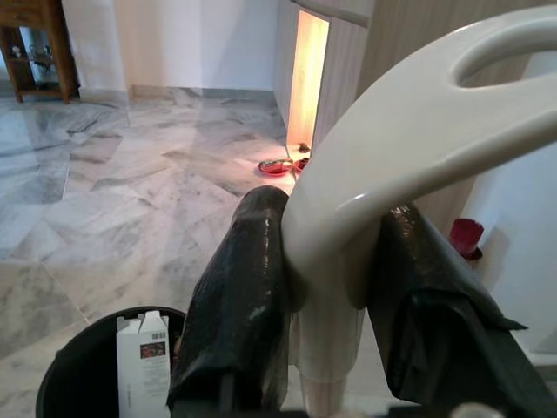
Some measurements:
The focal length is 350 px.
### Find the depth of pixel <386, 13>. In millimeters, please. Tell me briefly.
From the lens, pixel <386, 13> is about 905 millimeters away.

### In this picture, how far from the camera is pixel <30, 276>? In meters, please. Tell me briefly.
The camera sees pixel <30, 276> at a depth of 1.156 meters.

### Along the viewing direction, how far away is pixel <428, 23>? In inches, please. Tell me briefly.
The z-distance from the camera to pixel <428, 23> is 36.4 inches.

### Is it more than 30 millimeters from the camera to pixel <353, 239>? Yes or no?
Yes.

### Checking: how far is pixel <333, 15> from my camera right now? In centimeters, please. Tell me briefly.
Pixel <333, 15> appears at a camera distance of 127.3 centimeters.

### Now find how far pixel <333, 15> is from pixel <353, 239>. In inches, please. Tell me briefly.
Going straight from pixel <353, 239> to pixel <333, 15> covers 55.5 inches.

